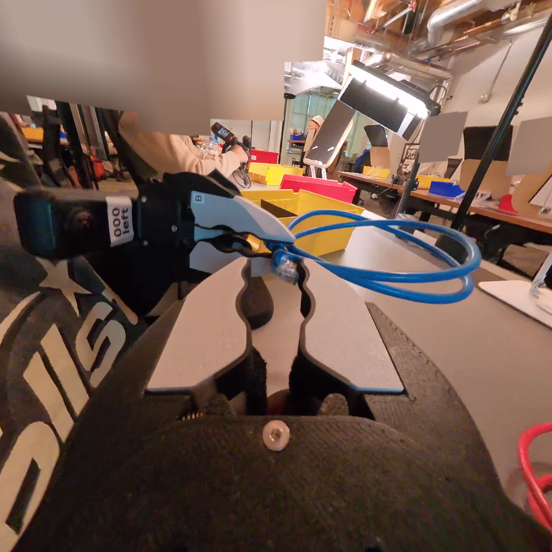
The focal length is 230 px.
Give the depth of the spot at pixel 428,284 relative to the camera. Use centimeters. 45.8 cm
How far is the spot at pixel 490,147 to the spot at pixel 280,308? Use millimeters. 1661 mm
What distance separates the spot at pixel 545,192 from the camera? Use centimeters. 41.0 cm
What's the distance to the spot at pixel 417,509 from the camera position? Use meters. 0.041 m
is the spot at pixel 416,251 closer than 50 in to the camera yes
